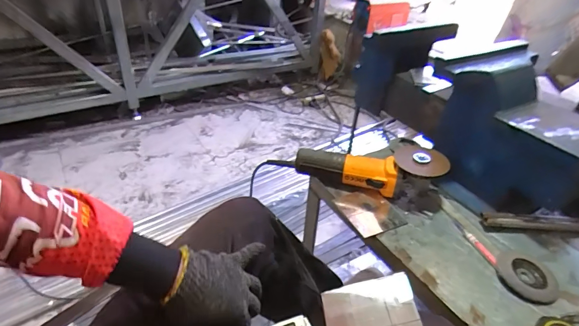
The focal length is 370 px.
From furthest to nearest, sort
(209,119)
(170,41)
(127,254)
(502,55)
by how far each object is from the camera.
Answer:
(209,119)
(170,41)
(502,55)
(127,254)

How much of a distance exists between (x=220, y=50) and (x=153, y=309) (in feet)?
6.783

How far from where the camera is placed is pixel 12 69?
185.0cm

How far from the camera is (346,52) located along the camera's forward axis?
7.732ft

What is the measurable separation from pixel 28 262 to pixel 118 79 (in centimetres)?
169.2

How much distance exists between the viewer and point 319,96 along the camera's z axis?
2.245m

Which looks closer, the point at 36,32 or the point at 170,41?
the point at 36,32

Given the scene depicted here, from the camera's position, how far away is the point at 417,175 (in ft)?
2.274

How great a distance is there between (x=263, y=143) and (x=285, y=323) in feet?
4.902

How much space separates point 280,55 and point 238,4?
1.418 ft

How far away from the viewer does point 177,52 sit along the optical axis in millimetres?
2298

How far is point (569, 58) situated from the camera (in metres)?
1.465

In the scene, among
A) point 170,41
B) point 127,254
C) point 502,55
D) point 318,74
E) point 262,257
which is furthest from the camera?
point 318,74

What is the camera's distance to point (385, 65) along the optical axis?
86.5 cm

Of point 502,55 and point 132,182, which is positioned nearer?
point 502,55

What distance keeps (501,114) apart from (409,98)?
23.7cm

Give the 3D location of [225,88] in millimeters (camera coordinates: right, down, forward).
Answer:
(-380, -442, 2198)

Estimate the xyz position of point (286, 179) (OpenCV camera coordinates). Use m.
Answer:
(-0.012, 0.071, 1.585)

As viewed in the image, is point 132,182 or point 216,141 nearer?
point 132,182

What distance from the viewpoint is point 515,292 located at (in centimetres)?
57.8

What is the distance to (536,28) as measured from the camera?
1514 mm

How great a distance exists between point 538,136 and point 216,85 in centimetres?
181.9

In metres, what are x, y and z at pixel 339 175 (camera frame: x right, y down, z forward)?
(0.101, 0.026, 0.747)
